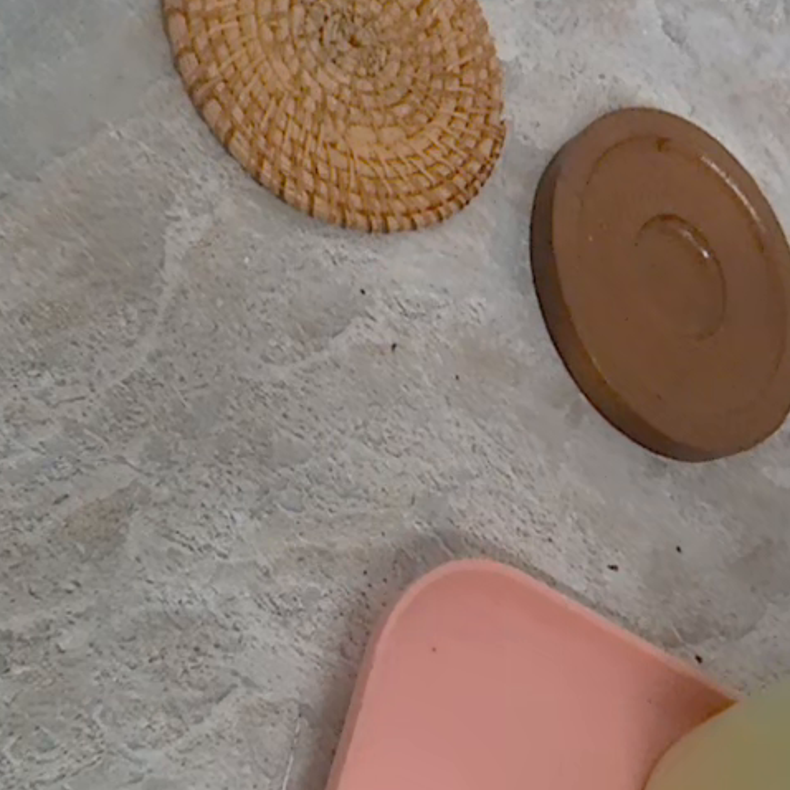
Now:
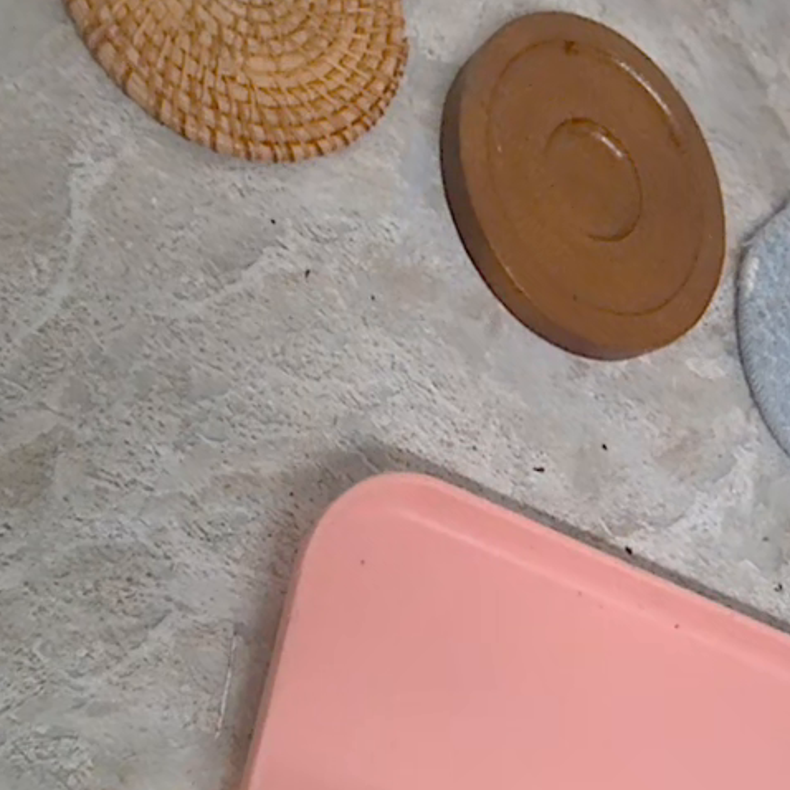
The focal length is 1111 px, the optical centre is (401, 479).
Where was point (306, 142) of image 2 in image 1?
[401, 215]
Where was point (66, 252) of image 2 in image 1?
[157, 304]
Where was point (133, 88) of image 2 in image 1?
[234, 146]
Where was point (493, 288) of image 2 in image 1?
[576, 377]
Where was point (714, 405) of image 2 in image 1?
[788, 516]
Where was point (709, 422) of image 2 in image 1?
[783, 532]
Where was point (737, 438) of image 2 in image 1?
out of view
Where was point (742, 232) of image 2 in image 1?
out of view
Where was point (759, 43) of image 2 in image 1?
out of view
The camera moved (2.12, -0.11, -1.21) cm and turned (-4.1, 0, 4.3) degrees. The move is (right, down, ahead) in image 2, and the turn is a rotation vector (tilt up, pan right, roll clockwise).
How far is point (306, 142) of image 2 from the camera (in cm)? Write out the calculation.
In image 1: (401, 215)
Lens distortion: small, but non-square pixels can throw off triangulation
Depth: about 31.4 cm
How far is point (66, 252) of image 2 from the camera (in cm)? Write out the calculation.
In image 1: (157, 304)
Lens distortion: small, but non-square pixels can throw off triangulation
Depth: about 27.9 cm
